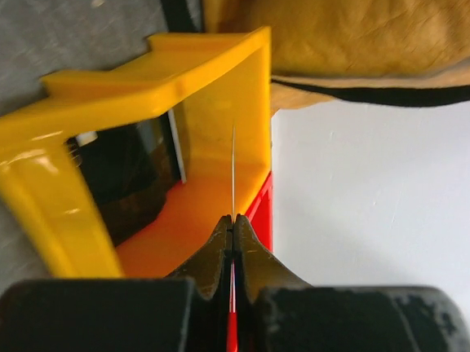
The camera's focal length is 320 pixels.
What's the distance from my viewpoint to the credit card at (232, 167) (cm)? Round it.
About 27 centimeters.
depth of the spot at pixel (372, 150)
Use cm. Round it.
About 55 centimeters.
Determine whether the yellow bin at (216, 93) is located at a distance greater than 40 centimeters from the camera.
No.
